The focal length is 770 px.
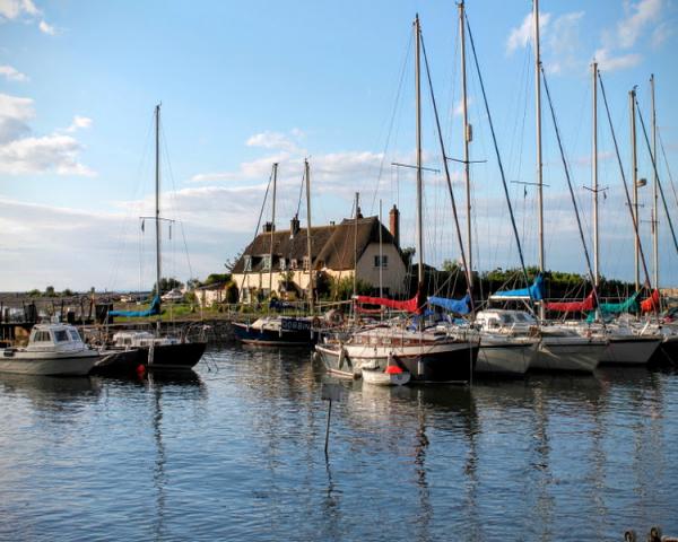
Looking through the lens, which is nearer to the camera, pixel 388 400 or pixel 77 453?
pixel 77 453

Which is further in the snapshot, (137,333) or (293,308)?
(293,308)

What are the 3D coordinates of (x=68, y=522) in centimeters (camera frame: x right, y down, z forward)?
(-597, 555, 1705)

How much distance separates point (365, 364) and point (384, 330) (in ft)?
10.6

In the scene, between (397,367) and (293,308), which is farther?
(293,308)

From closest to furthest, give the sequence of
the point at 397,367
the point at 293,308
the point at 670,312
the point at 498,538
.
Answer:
the point at 498,538, the point at 397,367, the point at 670,312, the point at 293,308

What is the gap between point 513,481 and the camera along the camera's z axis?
20.0 metres

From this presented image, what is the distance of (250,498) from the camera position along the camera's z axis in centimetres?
1872

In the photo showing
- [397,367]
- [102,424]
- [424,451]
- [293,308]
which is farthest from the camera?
[293,308]

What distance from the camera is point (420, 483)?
65.1 ft

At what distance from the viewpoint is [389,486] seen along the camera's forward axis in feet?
64.6

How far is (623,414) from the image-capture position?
29.3 m

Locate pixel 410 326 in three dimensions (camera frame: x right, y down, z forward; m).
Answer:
(3.79, 2.95, 40.81)

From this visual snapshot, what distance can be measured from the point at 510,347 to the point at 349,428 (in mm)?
14560

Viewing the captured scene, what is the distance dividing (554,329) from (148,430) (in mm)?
23987

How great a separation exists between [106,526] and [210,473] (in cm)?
445

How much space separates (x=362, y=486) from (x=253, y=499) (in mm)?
2839

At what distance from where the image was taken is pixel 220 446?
24.4 m

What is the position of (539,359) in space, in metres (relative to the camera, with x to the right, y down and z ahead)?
(10.72, 4.74, 41.31)

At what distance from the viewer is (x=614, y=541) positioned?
50.6 feet

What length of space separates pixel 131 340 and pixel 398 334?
16301 mm

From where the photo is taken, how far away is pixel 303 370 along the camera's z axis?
45.2 m

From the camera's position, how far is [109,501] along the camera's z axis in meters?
18.5
